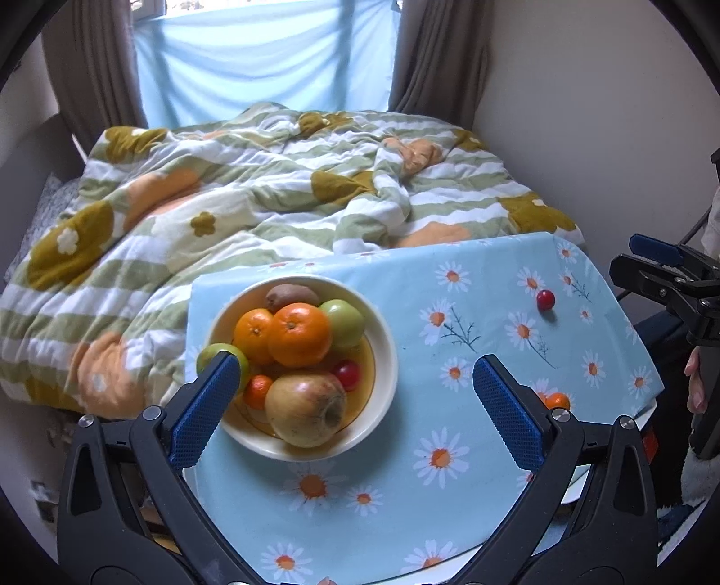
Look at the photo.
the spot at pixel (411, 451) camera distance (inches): 9.4
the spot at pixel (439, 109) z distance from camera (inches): 49.8
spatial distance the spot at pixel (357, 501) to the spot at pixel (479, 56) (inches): 62.8
